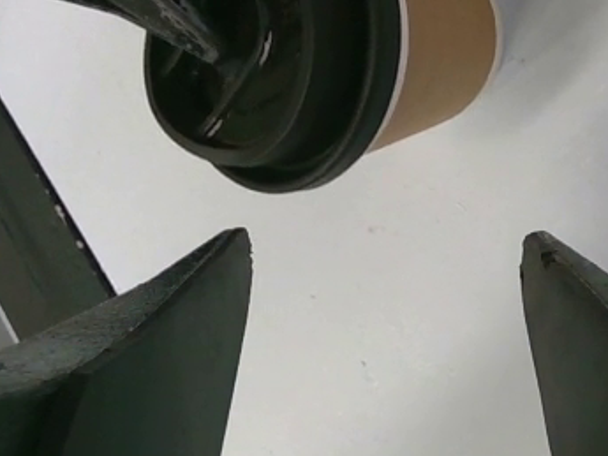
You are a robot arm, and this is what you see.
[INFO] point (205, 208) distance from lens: 37.6 cm.
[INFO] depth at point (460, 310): 28.3 cm.
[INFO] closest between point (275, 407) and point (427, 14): Point (427, 14).
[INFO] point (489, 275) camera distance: 27.1 cm.
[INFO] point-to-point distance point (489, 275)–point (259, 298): 13.4 cm.
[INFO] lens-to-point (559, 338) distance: 11.4 cm.
